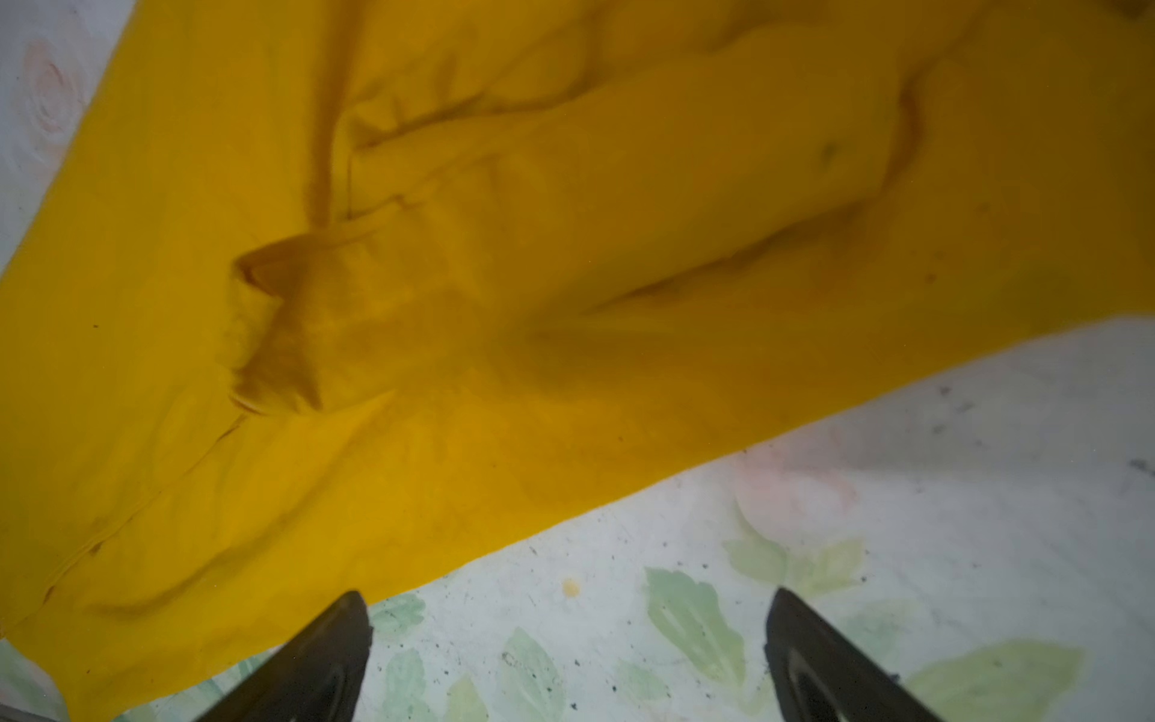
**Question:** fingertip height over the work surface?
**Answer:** Around 5.2 centimetres.

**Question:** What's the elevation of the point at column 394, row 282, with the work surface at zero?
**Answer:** Around 2.9 centimetres.

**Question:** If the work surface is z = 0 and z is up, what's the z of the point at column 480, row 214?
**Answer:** Around 2.4 centimetres.

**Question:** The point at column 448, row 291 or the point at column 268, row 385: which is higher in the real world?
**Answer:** The point at column 268, row 385.

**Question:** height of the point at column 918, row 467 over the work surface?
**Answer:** Around 0.0 centimetres.

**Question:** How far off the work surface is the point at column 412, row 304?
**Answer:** Around 2.8 centimetres.

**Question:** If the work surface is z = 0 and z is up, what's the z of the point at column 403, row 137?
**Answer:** Around 1.7 centimetres.

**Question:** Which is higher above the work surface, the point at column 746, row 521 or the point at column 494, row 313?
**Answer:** The point at column 494, row 313.

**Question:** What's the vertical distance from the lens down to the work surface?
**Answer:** Around 12.3 centimetres.

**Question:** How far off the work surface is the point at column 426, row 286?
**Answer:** Around 2.7 centimetres.

